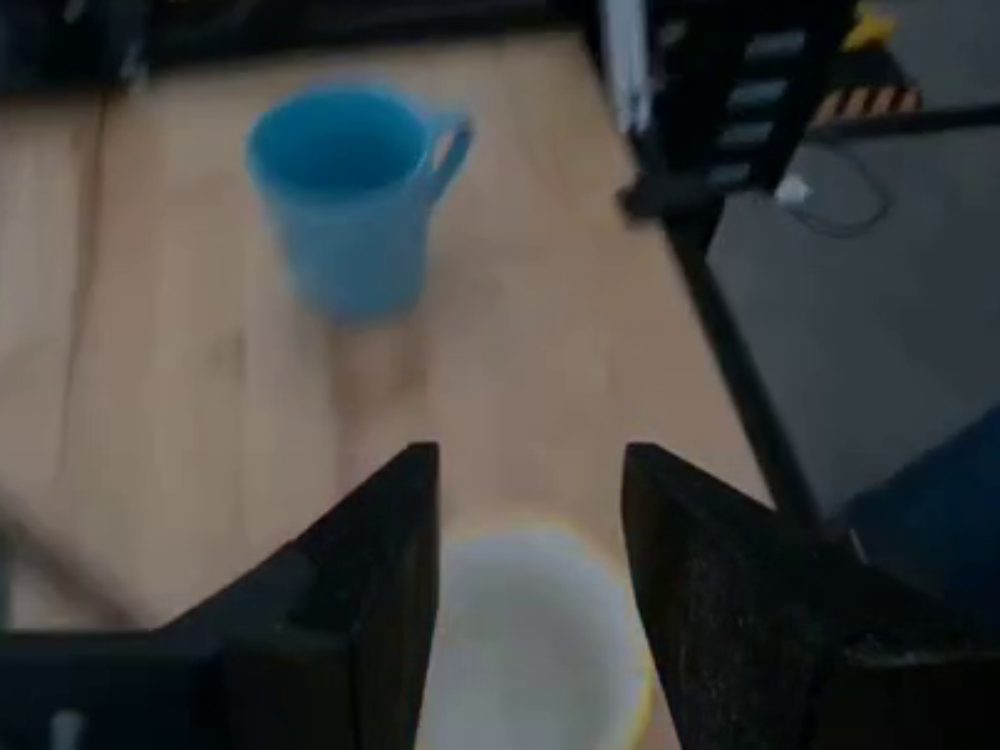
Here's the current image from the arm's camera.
Q1. Ignore everything else; how wide is the blue mug, in inches? Format: JSON
A1. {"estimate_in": 3.5}

Q2. What distance is the blue mug from the camera at, in inches? Format: JSON
A2. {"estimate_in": 16.3}

